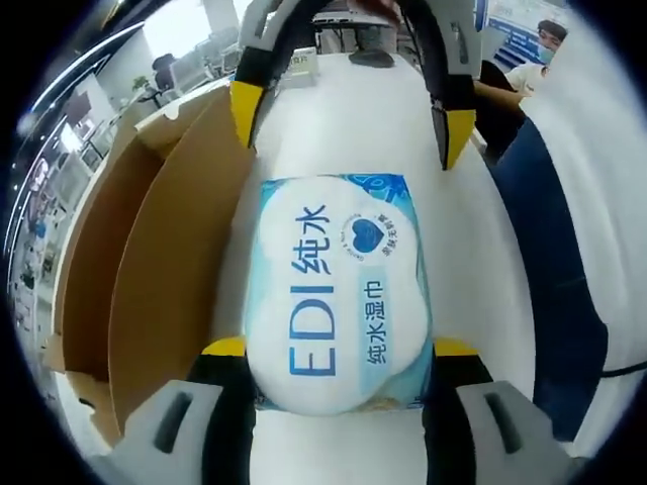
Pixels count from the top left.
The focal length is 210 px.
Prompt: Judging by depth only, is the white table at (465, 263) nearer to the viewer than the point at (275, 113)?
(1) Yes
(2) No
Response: (1)

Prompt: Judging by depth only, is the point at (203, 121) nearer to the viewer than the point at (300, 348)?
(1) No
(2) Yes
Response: (1)

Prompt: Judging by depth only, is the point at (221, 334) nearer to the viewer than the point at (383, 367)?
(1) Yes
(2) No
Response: (2)

